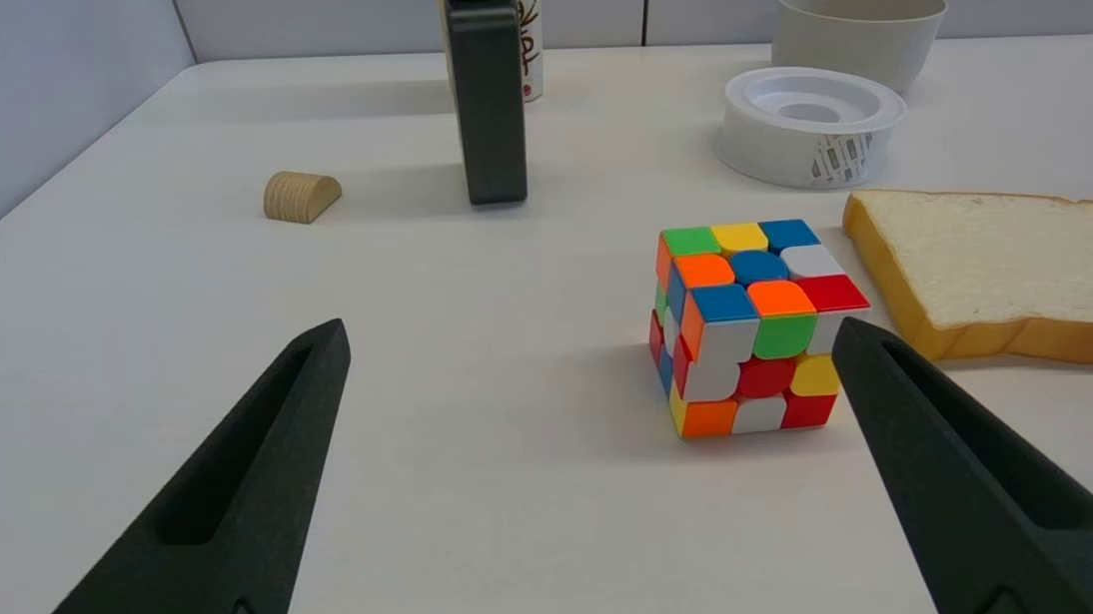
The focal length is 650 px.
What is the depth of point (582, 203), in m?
0.368
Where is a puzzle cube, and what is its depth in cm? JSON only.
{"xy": [756, 291], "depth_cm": 20.8}
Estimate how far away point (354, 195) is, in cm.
38.5
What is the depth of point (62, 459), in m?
0.239
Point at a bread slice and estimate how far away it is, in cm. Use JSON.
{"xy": [1036, 276], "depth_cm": 26.7}
